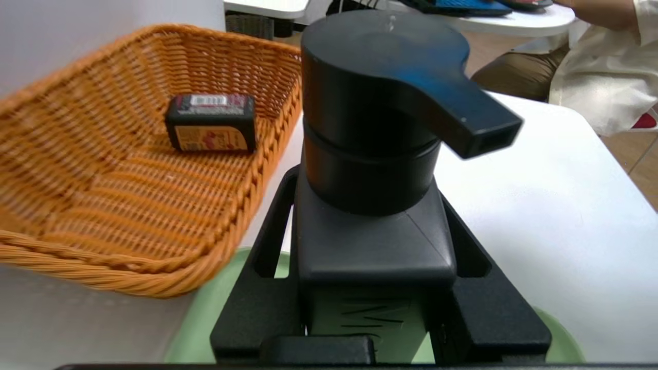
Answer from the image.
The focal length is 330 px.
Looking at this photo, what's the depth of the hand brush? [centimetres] no hand brush in view
